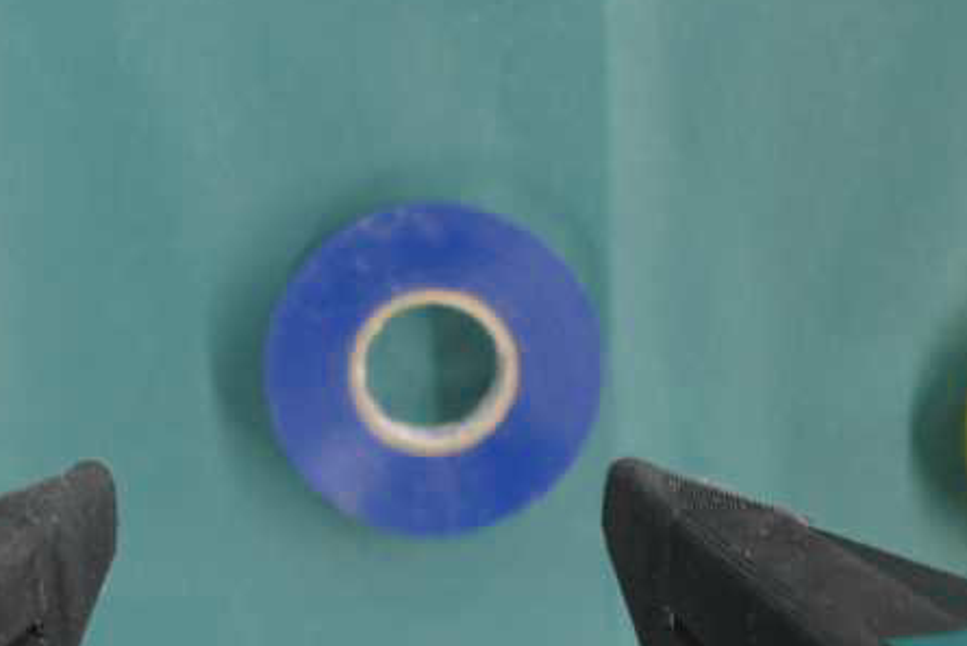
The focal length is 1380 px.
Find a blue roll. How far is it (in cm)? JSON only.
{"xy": [440, 479], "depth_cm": 31.3}
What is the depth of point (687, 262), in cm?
32.2
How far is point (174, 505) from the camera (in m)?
0.33
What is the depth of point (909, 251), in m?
0.32
